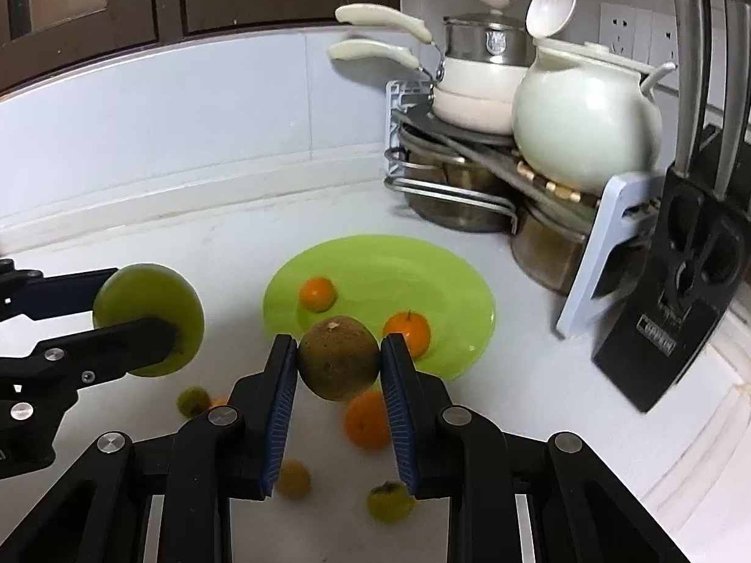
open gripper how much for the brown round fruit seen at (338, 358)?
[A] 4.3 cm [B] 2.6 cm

B

